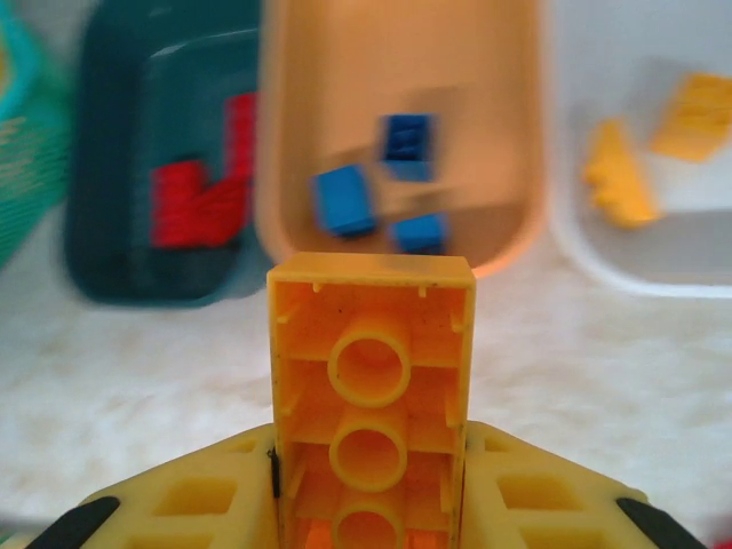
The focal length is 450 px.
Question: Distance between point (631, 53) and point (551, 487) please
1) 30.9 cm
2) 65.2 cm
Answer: 1)

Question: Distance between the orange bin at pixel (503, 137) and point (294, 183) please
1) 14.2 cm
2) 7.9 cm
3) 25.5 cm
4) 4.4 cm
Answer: 1)

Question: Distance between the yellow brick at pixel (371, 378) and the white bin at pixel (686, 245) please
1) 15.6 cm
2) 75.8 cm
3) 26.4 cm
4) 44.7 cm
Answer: 3)

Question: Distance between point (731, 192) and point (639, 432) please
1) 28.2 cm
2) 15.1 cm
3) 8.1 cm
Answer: 2)

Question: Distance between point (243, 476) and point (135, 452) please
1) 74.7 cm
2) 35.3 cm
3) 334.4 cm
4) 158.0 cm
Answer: 2)

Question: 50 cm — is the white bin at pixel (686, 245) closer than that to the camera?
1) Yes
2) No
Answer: 1)

